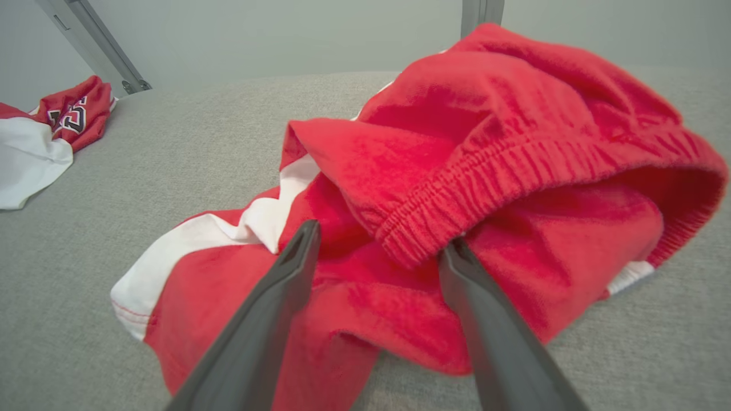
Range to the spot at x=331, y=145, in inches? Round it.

5

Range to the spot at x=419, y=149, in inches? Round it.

4

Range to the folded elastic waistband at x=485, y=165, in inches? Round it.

3

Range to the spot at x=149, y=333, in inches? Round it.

6

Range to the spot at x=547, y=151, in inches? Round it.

3

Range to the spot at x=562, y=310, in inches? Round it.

3

